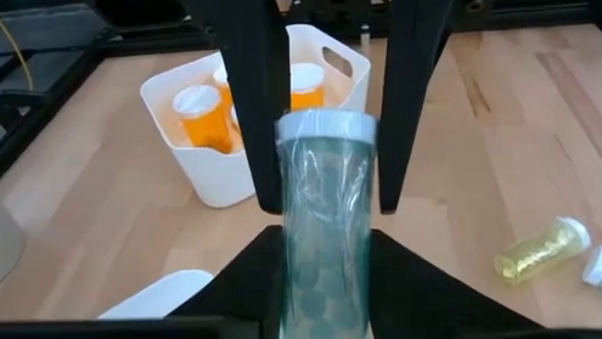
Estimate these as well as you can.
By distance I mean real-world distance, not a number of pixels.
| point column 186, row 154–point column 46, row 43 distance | 319.9 cm |
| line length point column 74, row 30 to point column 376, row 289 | 347.0 cm |
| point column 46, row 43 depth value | 282.8 cm |
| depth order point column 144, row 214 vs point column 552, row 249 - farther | point column 144, row 214 |
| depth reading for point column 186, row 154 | 31.5 cm |
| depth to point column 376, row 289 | 9.0 cm |
